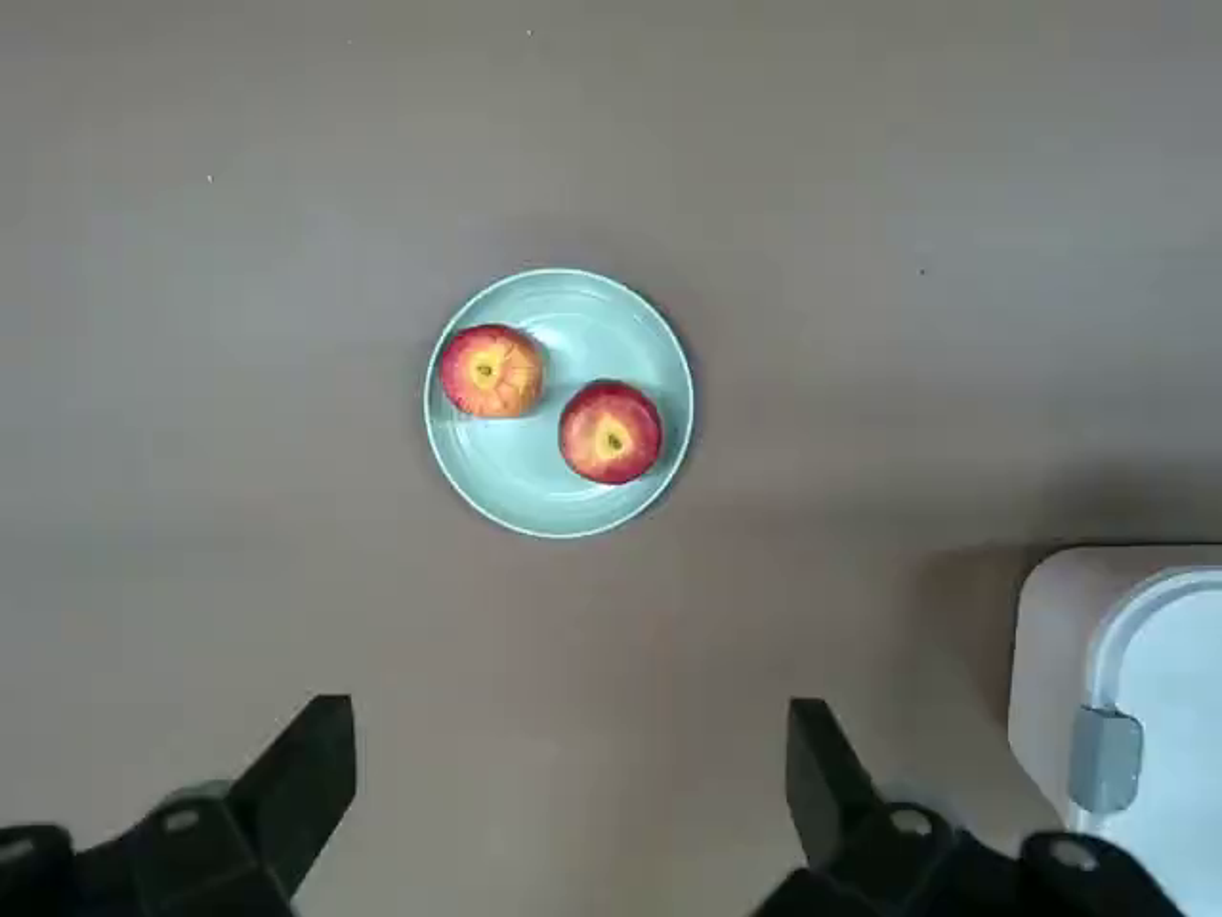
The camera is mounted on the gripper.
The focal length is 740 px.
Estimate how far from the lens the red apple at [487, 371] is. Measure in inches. 19.9 inches
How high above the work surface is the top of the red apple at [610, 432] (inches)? 2.9 inches
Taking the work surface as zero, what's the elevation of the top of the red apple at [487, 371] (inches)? 2.6 inches
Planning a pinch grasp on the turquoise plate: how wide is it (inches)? 7.9 inches
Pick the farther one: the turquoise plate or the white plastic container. The turquoise plate
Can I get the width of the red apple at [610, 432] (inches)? 2.7 inches
